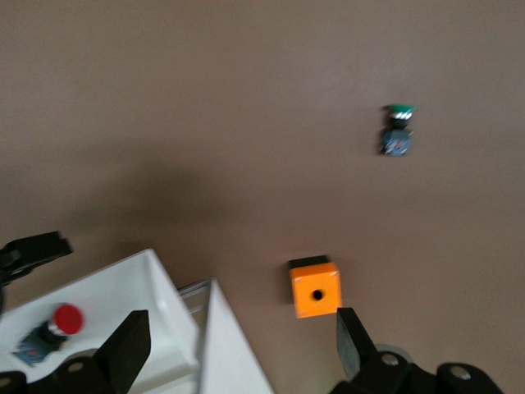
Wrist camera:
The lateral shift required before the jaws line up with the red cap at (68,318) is 23 cm left.
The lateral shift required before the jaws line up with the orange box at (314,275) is 9 cm right.
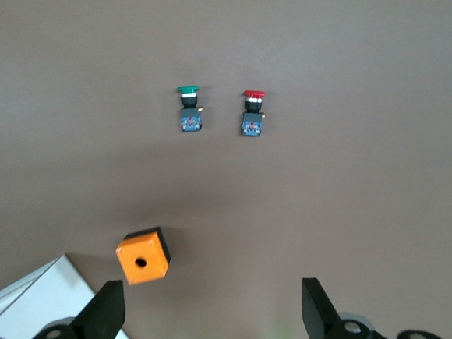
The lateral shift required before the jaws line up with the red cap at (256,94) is 5 cm right.
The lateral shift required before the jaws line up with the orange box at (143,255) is 15 cm left.
